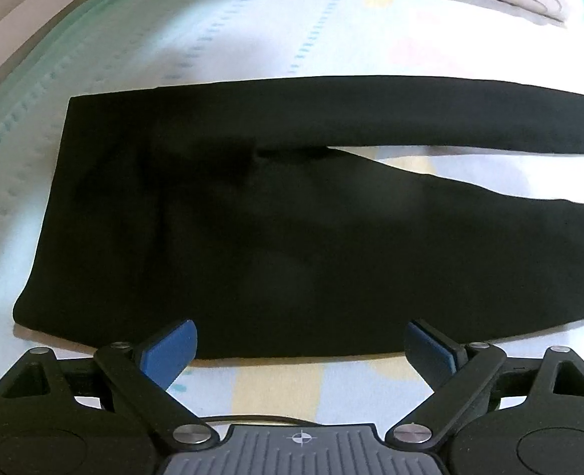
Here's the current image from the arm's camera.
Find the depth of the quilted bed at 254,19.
Its depth is about 0.487 m.

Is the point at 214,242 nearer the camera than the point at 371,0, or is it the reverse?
The closer one is the point at 214,242.

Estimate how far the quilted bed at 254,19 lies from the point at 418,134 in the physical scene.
~0.320 m

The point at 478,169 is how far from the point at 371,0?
Around 0.362 m, point to point.

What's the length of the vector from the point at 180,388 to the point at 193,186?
Close to 0.177 m.

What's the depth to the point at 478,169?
0.330 m or so.

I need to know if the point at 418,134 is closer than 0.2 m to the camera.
no

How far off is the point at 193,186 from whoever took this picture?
Around 0.331 m.

